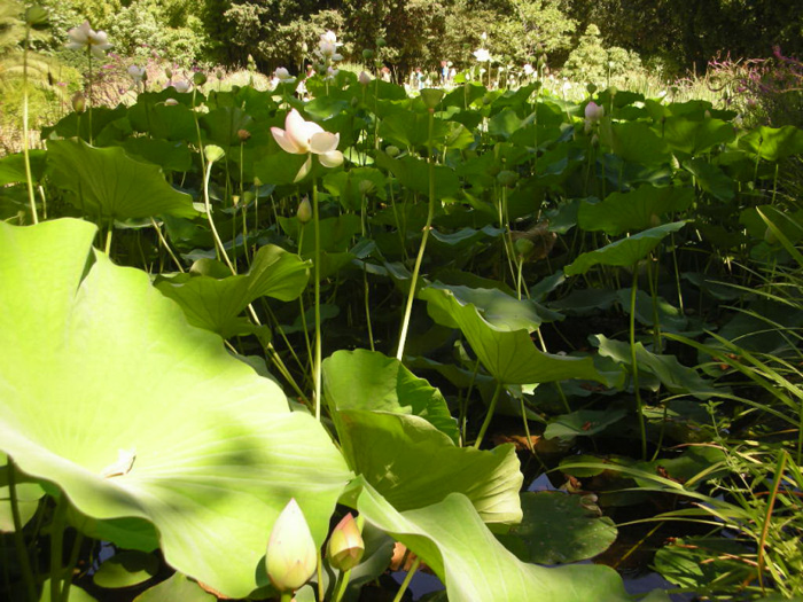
- So how far is the pink lotus flower near column 308, row 142 from the surface at column 413, row 392 in metres? Digits only.
= 0.6
- Compute the norm of the vector from the surface at column 151, row 393 to the lotus leaf near column 114, row 182. Use metres. Digits only.
= 1.0
- camera to the lotus leaf near column 114, row 182 distance pls
Use metres. Digits only.
= 2.9
- How far away does the surface at column 209, row 455 sit from the point where this was shot in metres? Digits only.
= 1.9
- Can you tell me whether the surface at column 151, row 393 or the pink lotus flower near column 308, row 142 is closer to the camera?
= surface at column 151, row 393
- Please determine how far apart the surface at column 209, row 455 and the surface at column 126, row 280 are. Use metres. Digits only.
= 0.4
- Would you say the surface at column 413, row 392 is behind the surface at column 126, row 280, depth-wise, from the camera's view?
= yes
